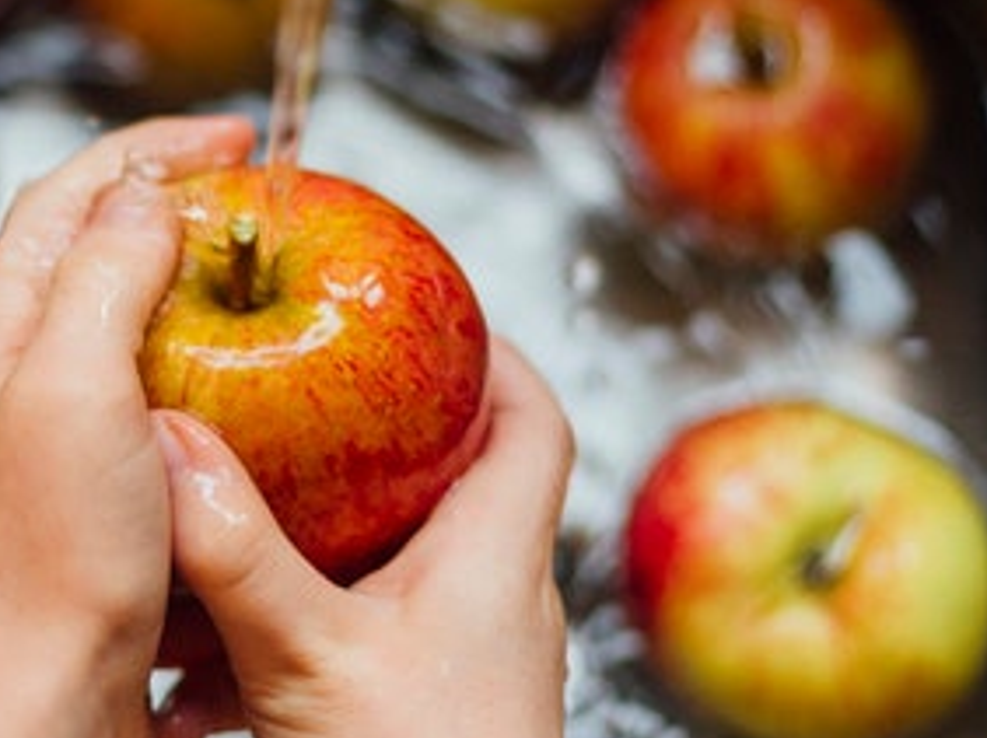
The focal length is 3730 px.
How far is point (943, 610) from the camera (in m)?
0.732
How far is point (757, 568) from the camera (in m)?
0.735
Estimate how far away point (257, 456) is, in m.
0.637
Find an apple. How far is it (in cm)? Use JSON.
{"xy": [323, 355], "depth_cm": 63.2}
